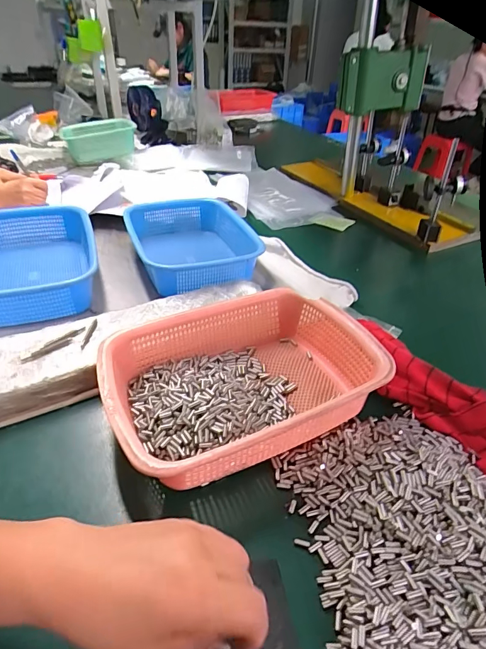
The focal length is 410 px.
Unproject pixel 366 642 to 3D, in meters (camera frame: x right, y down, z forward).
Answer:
(0.089, 0.230, 0.298)

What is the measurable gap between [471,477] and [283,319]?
291 mm

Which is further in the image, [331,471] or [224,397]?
[224,397]

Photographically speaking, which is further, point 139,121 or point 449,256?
point 139,121

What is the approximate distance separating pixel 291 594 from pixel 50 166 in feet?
4.241

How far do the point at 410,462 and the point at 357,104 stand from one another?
0.824 metres

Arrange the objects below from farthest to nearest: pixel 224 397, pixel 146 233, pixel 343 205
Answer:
pixel 343 205, pixel 146 233, pixel 224 397

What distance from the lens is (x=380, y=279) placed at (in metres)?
0.826

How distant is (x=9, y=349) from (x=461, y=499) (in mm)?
519

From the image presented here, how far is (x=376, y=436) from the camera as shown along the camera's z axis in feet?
1.457

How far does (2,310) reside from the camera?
0.569 m

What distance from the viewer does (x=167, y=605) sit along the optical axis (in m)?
0.224

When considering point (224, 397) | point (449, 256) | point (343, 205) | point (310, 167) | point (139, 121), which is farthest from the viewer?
point (139, 121)

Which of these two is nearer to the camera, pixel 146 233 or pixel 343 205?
pixel 146 233

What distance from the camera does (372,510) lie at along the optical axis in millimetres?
379

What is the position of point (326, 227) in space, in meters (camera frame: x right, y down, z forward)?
(0.192, -0.223, 0.945)

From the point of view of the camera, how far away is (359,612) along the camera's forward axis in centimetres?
31.3

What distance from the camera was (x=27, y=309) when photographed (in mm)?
580

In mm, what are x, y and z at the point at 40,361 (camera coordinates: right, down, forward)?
(-239, 43, 486)

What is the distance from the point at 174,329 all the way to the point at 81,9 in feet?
5.732

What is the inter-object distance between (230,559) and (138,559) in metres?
0.058

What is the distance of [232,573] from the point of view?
248 mm

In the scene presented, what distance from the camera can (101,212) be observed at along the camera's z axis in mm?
865
